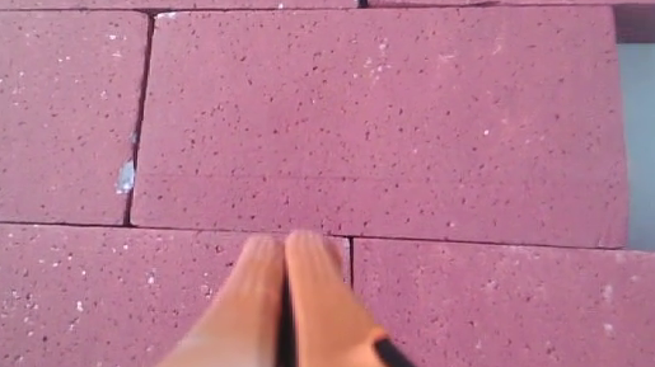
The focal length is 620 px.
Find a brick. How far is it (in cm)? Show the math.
Position in the image: (454, 125)
Endpoints: (144, 126), (621, 126)
Size in pixels = 621 - 144 = 477 px
True size ~ 23.6 cm
Distance = focal length * true size / size in pixels = 620 * 23.6 / 477 = 30.7 cm
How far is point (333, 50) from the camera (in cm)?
32.9
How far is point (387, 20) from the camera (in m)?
0.329
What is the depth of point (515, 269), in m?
0.287
